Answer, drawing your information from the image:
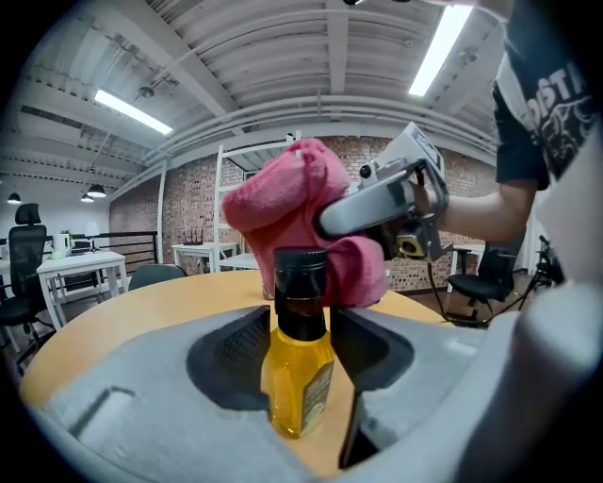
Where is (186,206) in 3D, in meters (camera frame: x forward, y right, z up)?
(2.275, -2.214, 0.612)

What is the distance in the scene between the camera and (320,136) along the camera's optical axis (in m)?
1.866

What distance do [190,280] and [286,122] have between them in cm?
250.8

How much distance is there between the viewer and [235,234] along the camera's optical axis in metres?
2.135

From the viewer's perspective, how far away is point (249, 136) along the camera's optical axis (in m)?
2.039

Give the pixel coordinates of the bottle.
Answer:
(300, 374)

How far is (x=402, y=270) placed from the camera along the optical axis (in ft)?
5.873

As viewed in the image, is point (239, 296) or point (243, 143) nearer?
point (239, 296)

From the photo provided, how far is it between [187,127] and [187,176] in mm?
1003

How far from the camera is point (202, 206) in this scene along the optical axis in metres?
2.215

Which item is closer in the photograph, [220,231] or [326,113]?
[326,113]

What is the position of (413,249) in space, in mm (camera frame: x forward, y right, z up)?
(133, 123, -13)

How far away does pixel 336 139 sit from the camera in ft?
6.021

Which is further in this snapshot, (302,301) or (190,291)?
(190,291)

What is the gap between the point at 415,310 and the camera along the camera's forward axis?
303 millimetres

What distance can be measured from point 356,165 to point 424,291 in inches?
85.76

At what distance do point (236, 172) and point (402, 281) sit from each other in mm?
3111

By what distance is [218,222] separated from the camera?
1460 mm
